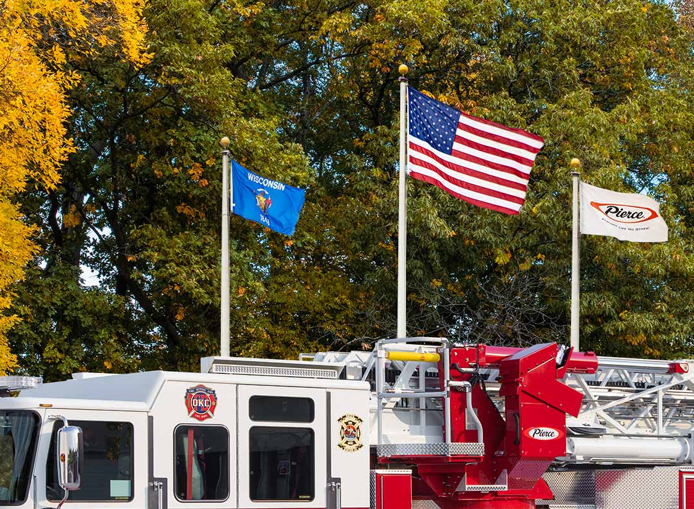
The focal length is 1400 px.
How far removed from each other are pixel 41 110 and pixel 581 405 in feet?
43.6

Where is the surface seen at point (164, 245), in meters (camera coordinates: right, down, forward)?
(-3.76, -0.18, 29.14)

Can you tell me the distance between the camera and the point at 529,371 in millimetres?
12499

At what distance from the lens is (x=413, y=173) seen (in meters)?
17.9

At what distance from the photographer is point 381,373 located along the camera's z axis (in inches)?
482

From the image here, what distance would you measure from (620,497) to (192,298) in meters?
16.7

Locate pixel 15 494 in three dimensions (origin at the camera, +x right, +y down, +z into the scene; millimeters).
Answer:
(-2391, 1732, 10100)

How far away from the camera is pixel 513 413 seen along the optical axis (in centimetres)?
1253

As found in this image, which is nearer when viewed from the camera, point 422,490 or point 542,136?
point 422,490

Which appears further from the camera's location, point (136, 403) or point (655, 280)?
point (655, 280)

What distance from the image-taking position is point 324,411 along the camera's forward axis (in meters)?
11.7

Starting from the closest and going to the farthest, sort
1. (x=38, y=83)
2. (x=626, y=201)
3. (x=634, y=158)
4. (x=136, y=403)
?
(x=136, y=403), (x=626, y=201), (x=38, y=83), (x=634, y=158)

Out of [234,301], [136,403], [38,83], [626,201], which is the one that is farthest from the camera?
[234,301]

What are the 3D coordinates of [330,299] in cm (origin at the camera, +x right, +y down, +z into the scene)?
(-38, 100, 3127)

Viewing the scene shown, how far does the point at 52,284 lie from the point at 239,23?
7.37 m

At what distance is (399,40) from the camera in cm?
3089

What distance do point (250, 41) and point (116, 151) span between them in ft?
12.9

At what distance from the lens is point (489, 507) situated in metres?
12.8

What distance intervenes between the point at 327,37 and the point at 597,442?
19.7 meters

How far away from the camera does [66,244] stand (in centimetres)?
3185

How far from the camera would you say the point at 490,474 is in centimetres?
1270

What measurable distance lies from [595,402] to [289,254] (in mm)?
18703

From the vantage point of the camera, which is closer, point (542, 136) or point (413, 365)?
point (413, 365)
